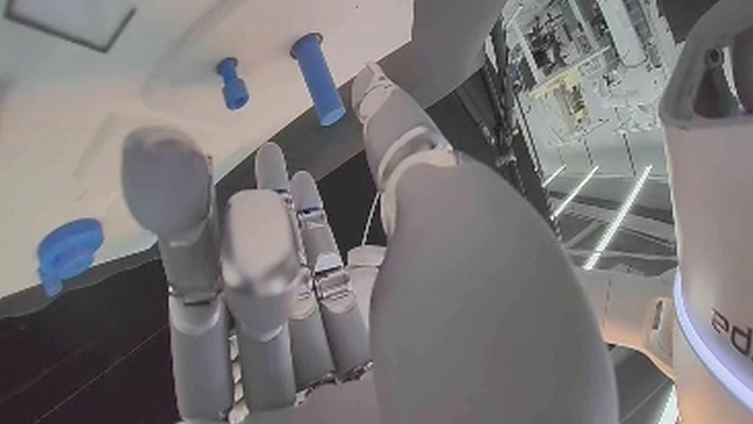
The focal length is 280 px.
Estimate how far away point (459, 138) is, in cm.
69.4
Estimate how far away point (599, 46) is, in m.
2.33
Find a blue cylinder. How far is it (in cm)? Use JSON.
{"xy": [309, 54], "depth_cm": 15.3}
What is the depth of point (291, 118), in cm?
26.2
